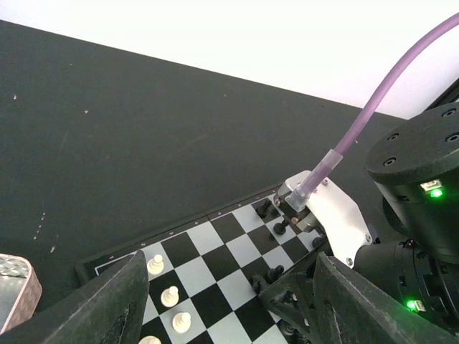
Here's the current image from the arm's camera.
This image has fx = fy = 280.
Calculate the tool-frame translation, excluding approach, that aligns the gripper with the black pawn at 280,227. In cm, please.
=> You'd move 5.7 cm right and 13.7 cm down.
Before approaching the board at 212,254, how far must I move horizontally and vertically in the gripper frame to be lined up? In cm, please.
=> Shift 2.2 cm left and 13.6 cm down.
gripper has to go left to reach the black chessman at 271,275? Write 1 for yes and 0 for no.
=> 0
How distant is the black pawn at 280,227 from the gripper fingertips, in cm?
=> It measures 25.8 cm.
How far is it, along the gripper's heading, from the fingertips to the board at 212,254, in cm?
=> Looks like 16.2 cm.
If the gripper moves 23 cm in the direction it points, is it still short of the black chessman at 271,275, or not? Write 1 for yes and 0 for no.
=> 0
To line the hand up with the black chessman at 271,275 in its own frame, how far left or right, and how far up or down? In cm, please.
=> It's 4.1 cm right and 15.8 cm down.
